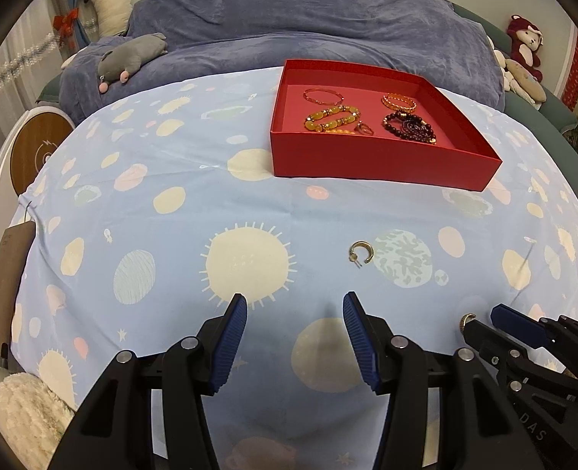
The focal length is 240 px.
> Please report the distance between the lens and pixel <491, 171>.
6.8 inches
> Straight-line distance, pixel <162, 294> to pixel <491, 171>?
12.9 inches
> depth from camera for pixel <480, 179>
7.3 inches
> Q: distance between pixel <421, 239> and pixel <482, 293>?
2.9 inches
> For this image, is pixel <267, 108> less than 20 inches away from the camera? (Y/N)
Y
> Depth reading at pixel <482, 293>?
5.5 inches
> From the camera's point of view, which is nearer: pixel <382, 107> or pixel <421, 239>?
pixel <421, 239>
